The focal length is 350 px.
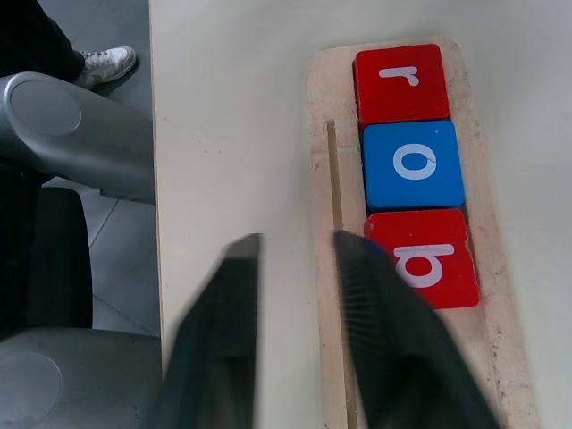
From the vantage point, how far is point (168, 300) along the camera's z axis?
0.144 m

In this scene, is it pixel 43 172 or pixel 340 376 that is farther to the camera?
pixel 43 172

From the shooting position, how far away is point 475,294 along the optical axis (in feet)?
0.364

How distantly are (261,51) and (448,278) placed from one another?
5.04 inches

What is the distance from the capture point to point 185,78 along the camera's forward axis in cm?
17.1

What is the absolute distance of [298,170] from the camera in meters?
0.147

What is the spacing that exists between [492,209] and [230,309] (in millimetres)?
106

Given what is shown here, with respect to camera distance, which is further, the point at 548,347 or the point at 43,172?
the point at 43,172

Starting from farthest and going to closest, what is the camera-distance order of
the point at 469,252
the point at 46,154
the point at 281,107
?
the point at 46,154 > the point at 281,107 > the point at 469,252

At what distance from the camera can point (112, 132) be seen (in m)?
0.390

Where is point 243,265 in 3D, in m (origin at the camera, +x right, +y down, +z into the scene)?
(-0.008, 0.011, 0.078)

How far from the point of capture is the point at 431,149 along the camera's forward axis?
0.416ft

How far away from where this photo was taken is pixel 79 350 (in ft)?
0.989

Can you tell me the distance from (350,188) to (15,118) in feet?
1.104

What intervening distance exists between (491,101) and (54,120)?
0.371 m

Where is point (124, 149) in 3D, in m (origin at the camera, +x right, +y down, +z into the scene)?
(-0.176, -0.074, 0.398)

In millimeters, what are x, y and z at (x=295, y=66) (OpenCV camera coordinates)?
(7, -68, 161)

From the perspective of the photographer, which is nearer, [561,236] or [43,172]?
[561,236]

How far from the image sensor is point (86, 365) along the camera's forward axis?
0.976 feet

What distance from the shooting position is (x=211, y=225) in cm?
14.9

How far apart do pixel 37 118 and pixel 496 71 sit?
37.2 cm

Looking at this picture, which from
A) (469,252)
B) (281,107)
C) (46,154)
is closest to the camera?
(469,252)

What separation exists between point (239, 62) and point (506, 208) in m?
0.130
